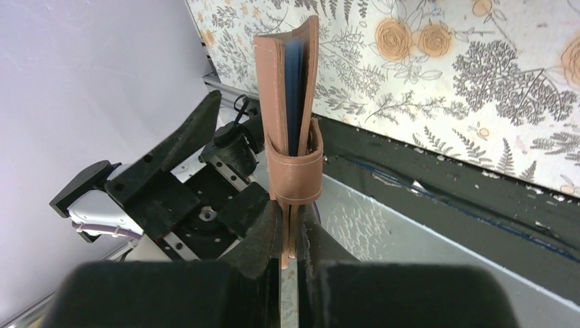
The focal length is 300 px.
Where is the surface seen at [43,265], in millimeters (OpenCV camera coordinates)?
(-578, 228, 678)

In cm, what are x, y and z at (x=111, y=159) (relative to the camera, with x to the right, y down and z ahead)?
(-42.5, -1.8, 68.7)

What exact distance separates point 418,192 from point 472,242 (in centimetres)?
8.0

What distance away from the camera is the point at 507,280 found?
12.81 inches

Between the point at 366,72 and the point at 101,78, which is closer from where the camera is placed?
the point at 366,72

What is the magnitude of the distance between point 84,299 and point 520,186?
31.7cm

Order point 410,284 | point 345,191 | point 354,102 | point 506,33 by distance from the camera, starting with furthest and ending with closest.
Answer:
point 345,191, point 354,102, point 506,33, point 410,284

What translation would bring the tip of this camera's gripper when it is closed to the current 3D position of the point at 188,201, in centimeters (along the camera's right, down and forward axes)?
(-9.0, 1.1, 10.7)

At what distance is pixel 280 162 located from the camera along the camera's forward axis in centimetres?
11.5

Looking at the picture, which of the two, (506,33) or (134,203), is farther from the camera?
(134,203)

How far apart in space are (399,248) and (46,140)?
2.323ft

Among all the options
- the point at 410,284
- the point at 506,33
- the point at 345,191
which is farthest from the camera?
the point at 345,191

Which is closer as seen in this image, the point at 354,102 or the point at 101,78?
the point at 354,102

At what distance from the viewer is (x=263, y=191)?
10.90 inches

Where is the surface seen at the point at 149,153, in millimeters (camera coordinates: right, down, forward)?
(-119, -12, 245)

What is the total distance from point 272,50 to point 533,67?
20.2 cm

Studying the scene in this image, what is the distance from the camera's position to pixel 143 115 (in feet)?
2.279

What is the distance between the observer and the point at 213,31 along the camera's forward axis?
0.551 metres

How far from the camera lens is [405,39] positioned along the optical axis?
0.866 ft

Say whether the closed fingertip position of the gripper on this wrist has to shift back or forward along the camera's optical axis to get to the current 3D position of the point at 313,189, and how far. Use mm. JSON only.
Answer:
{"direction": "back", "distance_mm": 27}

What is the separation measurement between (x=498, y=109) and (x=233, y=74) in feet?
1.579

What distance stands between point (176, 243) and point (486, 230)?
1.013ft

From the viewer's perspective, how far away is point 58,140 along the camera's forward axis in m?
0.609

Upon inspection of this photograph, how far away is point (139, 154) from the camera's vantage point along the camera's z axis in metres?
0.721

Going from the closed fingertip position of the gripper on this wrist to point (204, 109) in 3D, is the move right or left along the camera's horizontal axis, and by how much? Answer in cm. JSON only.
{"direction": "left", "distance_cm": 6.7}

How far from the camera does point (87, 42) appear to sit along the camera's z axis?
0.581 m

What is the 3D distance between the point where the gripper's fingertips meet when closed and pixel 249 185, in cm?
13.4
